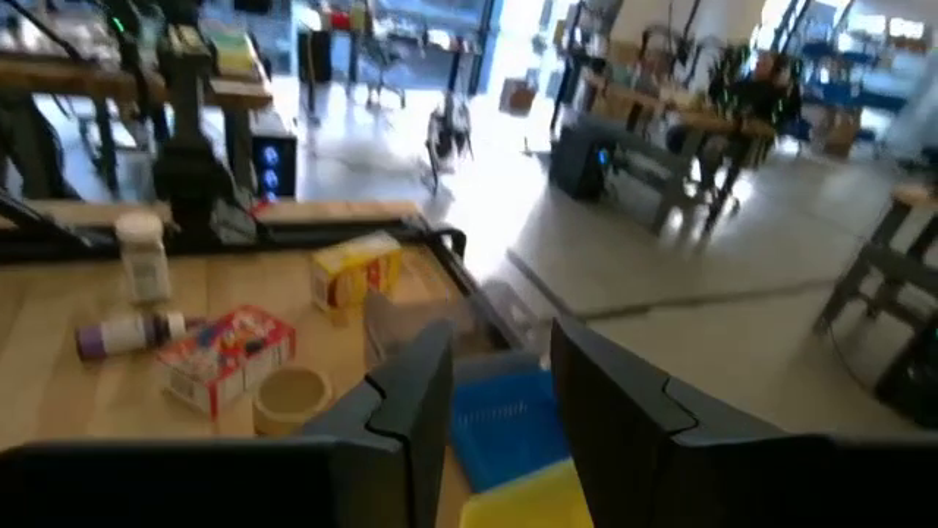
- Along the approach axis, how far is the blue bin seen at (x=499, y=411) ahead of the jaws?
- 33.6 cm.
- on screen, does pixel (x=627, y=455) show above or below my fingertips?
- Below.
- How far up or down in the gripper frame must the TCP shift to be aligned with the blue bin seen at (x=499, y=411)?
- 28.1 cm down.
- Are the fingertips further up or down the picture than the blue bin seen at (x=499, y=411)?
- Up.
